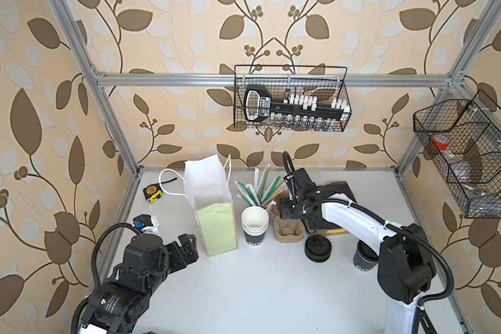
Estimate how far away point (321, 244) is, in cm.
94.4
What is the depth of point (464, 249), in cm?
90.5
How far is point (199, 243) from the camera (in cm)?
88.8
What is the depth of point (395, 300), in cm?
53.9
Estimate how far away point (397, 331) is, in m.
0.606
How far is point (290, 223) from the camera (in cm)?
100.3
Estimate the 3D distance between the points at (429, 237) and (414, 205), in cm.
15.5
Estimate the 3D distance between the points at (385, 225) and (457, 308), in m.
0.630
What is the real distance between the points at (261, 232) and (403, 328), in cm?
45.5
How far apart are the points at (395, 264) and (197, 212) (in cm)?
49.3
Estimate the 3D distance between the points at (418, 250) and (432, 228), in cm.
67.4
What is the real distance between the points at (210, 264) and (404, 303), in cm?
60.6
